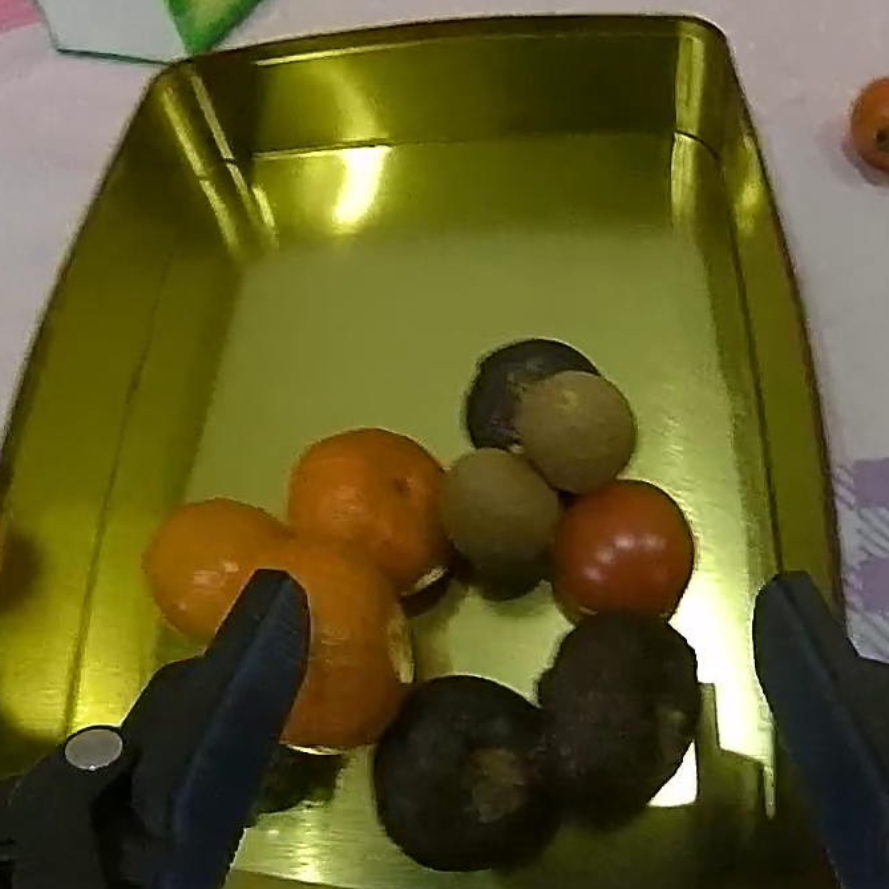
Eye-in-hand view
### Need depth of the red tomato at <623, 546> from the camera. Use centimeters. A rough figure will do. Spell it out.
sixteen centimetres

